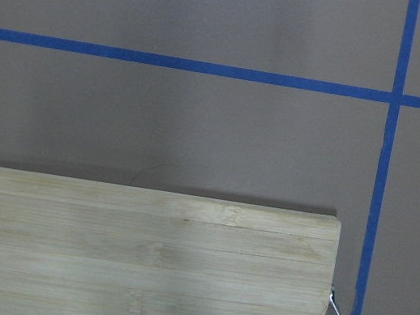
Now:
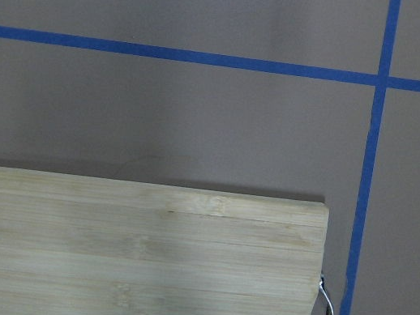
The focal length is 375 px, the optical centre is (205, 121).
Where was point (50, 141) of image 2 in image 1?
[69, 146]
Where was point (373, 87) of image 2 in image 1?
[387, 104]
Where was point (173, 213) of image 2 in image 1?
[187, 221]
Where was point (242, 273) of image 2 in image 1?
[254, 283]
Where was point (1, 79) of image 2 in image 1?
[24, 85]
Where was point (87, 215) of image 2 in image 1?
[104, 221]
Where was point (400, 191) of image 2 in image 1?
[411, 207]
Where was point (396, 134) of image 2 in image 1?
[408, 151]
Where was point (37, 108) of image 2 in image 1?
[58, 114]
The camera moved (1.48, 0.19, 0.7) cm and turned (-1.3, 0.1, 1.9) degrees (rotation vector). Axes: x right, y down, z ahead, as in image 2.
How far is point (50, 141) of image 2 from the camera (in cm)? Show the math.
In image 1: (69, 146)
Lens distortion: small
Without the rotation = (69, 146) rotated by (1.3, -0.1, -1.9) degrees = (69, 142)
Disparity in x = 69 - 50 = 19 px
Pixels from centre = 69 - 205 = -136 px
Depth = (focal length * move right - pixels from centre * move ahead) / disparity = (375 * 1.48 - (-136) * 0.7) / 19 = (555 - (-95.2)) / 19 = 650.2 / 19 = 34.2 cm
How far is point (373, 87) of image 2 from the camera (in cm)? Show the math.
In image 1: (387, 104)
Lens distortion: small
Without the rotation = (387, 104) rotated by (1.3, -0.1, -1.9) degrees = (386, 89)
Disparity in x = 386 - 373 = 13 px
Pixels from centre = 386 - 205 = 181 px
Depth = (focal length * move right - pixels from centre * move ahead) / disparity = (375 * 1.48 - 181 * 0.7) / 13 = (555 - 126.7) / 13 = 428.3 / 13 = 32.9 cm
